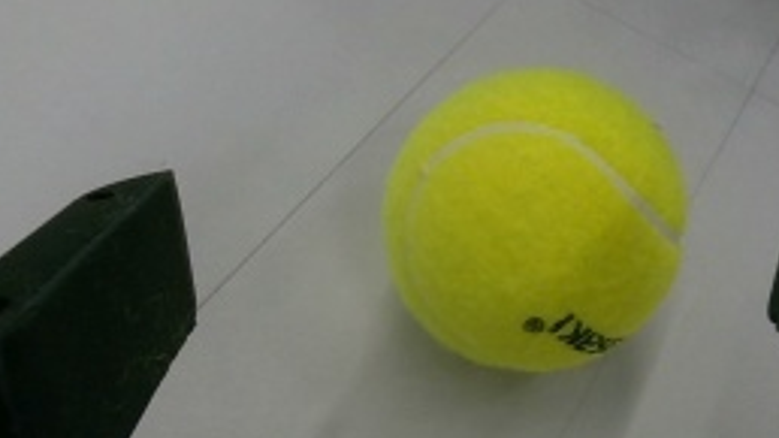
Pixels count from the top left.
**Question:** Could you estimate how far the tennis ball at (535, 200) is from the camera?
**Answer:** Approximately 4.7 in.

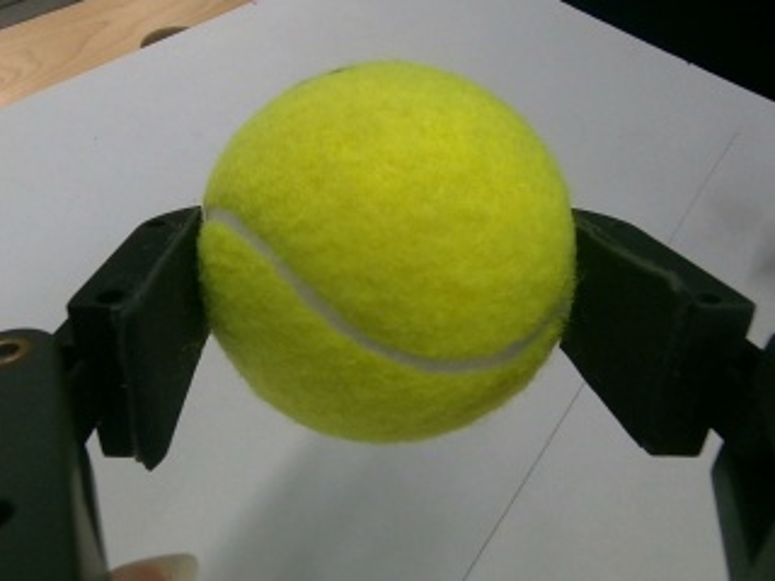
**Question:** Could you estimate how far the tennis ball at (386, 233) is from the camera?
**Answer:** Approximately 3.1 in.

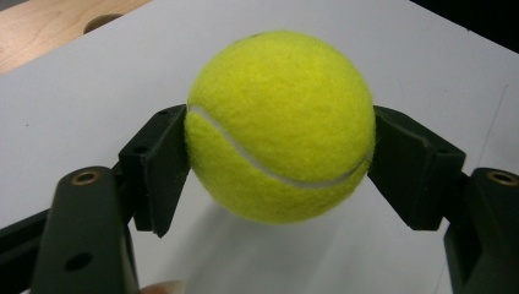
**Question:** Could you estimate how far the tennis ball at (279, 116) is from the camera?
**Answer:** Approximately 3.1 in.

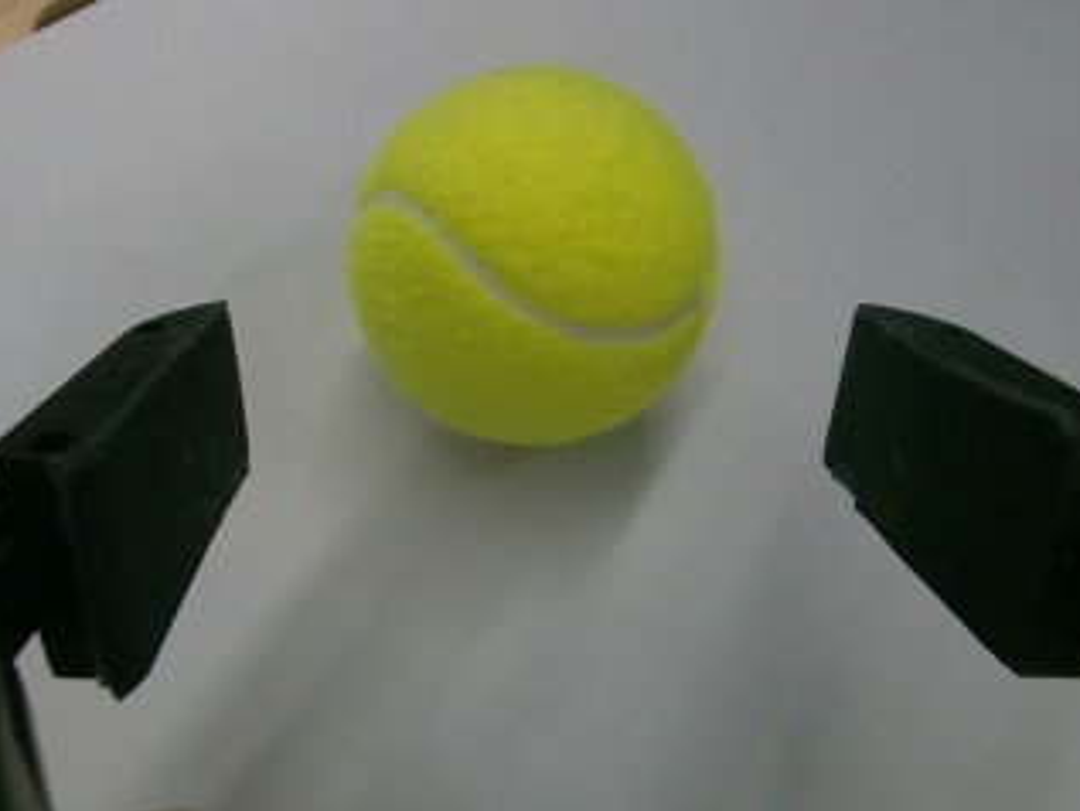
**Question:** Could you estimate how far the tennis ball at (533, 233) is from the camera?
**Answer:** Approximately 4.1 in.

